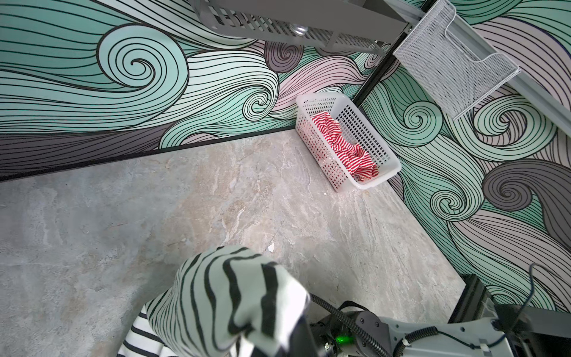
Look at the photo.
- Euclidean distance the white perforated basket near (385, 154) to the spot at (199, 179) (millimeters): 577
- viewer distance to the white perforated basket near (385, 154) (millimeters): 662
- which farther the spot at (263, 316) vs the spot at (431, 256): spot at (431, 256)
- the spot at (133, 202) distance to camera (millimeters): 407
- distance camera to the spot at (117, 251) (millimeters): 359
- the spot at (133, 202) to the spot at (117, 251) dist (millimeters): 92
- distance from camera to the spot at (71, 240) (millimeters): 345
